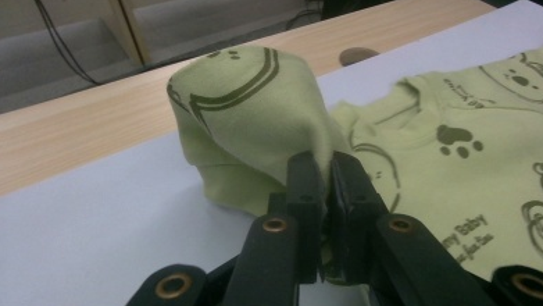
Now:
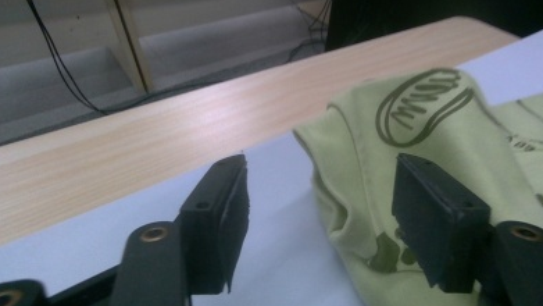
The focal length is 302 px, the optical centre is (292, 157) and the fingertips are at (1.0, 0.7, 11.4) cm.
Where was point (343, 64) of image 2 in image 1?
[329, 33]
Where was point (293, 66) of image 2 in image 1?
[282, 35]
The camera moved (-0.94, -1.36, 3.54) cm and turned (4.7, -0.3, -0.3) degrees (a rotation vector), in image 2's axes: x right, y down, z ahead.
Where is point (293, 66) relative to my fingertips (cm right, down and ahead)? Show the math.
Same point in image 1: (282, 35)
Lens distortion: small
With the camera's turn undone = (282, 35) rotated by (-4.7, 0.3, 0.3) degrees = (284, 63)
Parallax in x = 284 - 293 = -9 px, too small to triangulate
Estimated depth ≈ 29.5 cm
Right of the camera = (x - centre x) × depth / focal length = (293 - 292) × 29.5 / 302 = 0.1 cm
Down from the camera = (y - centre y) × depth / focal length = (66 - 157) × 29.5 / 302 = -8.9 cm
From the fingertips = (right, down, depth) - fingertips = (0.1, -8.9, 29.5) - (1.0, 0.7, 11.4) = (-0.9, -9.6, 18.1) cm
Is that point where the fingertips would close? no
